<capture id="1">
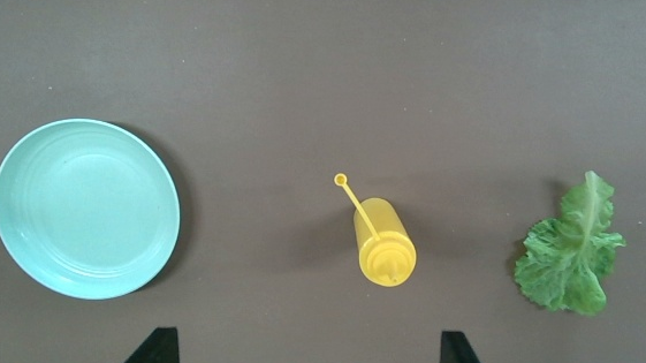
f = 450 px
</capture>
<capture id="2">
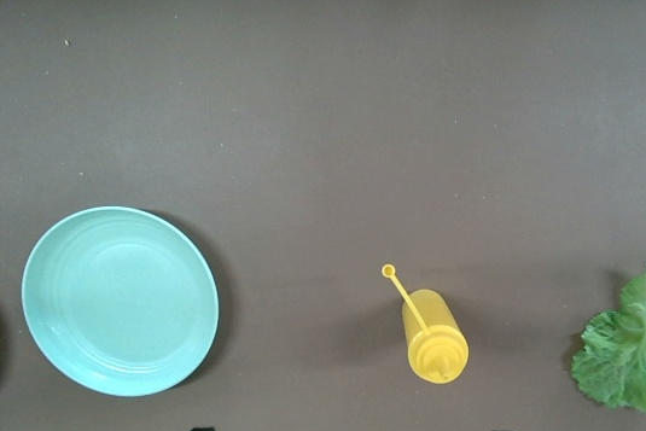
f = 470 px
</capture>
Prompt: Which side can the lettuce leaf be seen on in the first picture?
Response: Right

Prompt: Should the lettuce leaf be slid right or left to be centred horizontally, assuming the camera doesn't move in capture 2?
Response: Left

